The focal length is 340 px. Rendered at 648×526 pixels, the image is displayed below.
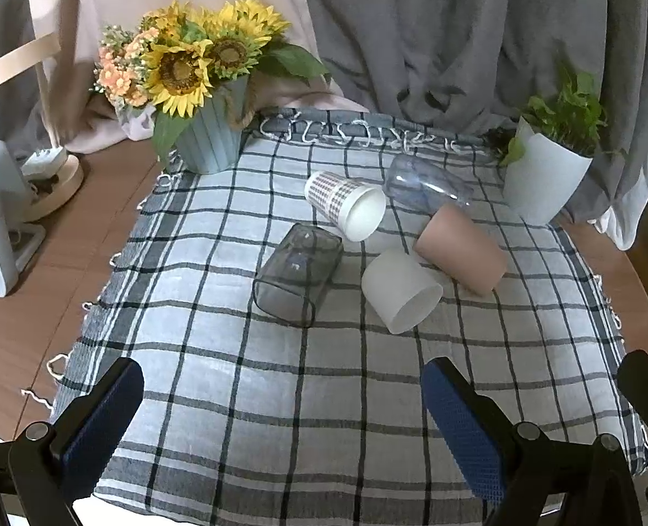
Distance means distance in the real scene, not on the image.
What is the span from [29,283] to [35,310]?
2.23 inches

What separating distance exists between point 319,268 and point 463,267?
0.168m

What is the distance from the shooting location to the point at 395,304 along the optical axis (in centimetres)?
30.8

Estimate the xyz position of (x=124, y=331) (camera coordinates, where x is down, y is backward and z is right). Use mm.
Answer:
(74, -312, -211)

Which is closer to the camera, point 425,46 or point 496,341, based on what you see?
point 496,341

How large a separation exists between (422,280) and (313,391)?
0.144 meters

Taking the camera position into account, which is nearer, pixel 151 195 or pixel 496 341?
pixel 496 341

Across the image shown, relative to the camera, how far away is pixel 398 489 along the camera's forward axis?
0.785 ft

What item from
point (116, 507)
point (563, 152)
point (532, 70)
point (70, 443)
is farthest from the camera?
point (532, 70)

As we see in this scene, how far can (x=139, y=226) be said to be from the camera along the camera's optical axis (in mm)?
417

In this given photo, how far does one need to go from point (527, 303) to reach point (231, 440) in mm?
384

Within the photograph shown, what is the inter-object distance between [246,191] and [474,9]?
467 mm

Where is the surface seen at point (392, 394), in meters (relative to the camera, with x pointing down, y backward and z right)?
(0.123, -0.301, 0.067)

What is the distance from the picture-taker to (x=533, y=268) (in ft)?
1.408

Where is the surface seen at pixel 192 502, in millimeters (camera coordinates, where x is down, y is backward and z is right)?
(201, -214, -103)

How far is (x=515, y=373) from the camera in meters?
0.320

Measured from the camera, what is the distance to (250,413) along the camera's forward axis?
27.6cm

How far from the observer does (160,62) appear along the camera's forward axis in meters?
0.306

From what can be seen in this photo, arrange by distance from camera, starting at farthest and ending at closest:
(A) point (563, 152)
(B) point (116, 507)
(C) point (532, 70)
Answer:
1. (C) point (532, 70)
2. (A) point (563, 152)
3. (B) point (116, 507)

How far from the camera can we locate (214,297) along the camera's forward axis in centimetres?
35.6

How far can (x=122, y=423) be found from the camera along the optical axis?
7.9 centimetres

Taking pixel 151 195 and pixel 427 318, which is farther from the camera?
pixel 151 195

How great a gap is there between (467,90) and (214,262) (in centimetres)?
48.5
